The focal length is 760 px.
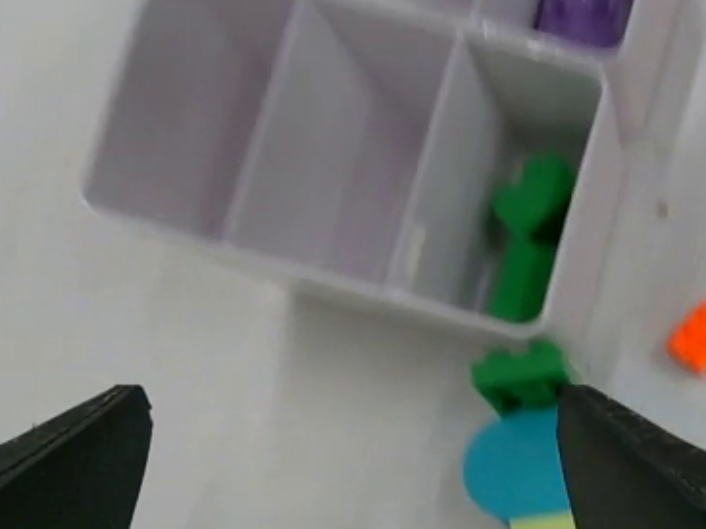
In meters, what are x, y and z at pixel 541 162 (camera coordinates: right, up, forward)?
(0.073, 0.039, 0.292)

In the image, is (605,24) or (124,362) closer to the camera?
(605,24)

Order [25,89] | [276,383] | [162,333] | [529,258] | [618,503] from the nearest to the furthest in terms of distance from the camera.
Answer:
[618,503], [529,258], [276,383], [162,333], [25,89]

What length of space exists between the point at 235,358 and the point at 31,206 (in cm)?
18.2

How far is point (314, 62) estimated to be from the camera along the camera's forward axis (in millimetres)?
272

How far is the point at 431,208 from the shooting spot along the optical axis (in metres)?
0.262

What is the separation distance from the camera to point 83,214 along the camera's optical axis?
0.442 m

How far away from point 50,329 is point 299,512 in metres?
0.190

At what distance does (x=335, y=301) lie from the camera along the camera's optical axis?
0.333 meters

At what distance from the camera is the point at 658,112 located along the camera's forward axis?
1.028 ft

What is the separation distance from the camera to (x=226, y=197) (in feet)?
1.029

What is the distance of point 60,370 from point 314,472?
170 mm

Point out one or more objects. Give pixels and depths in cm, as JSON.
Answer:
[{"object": "white tray", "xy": [333, 287], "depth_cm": 25.9}, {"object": "green lego", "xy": [526, 233], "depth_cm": 28.7}]

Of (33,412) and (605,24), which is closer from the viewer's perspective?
(605,24)

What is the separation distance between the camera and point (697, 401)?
0.278 meters

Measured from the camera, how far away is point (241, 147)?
31.7cm

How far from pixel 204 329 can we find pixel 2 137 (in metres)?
0.213

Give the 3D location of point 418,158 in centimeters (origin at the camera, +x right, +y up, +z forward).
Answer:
(3.1, 4.9, 35.3)
